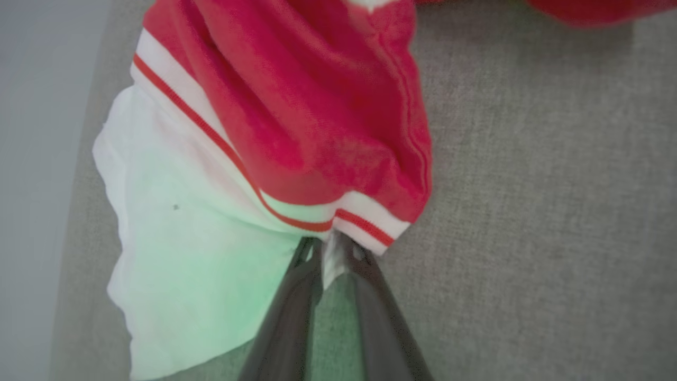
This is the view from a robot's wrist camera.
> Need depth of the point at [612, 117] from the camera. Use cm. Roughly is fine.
8 cm
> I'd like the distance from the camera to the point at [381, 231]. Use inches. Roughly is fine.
4 in
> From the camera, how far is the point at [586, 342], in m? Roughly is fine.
0.08 m
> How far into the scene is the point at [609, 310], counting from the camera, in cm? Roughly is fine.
8 cm
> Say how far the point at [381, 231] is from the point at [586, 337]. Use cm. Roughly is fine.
7 cm
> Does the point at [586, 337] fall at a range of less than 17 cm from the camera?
yes
